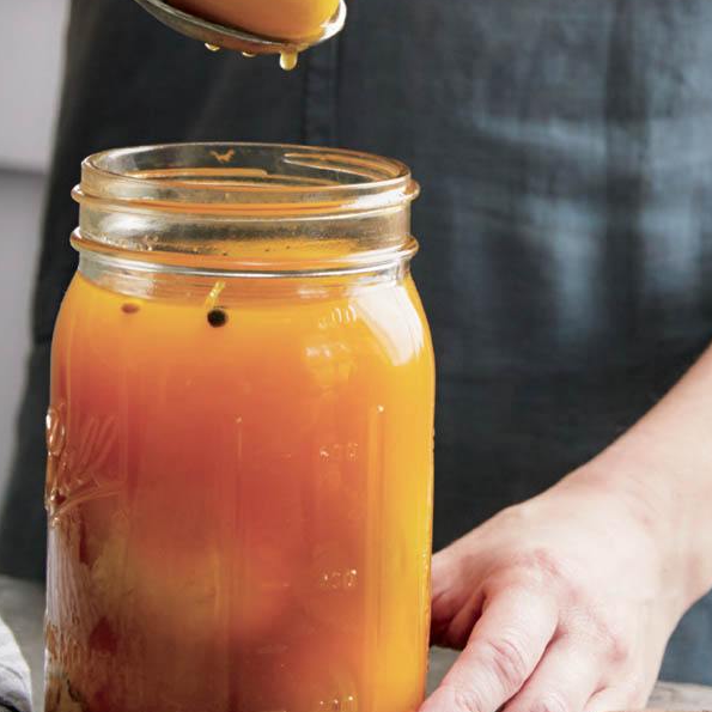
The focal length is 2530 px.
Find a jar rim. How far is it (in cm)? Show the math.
Location: (247, 207)
Edge pixels: (74, 199), (407, 213)
Apparent span = sqrt((407 - 74)^2 + (213 - 199)^2) = 333 px
Real span ≈ 8.4 cm
Distance = focal length * real span / apparent span = 2530 * 8.4 / 333 = 63.8 cm
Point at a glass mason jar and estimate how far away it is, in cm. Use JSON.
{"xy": [239, 496], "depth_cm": 61.7}
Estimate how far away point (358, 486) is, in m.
0.631
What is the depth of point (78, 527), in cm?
63.1
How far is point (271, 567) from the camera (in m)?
0.621
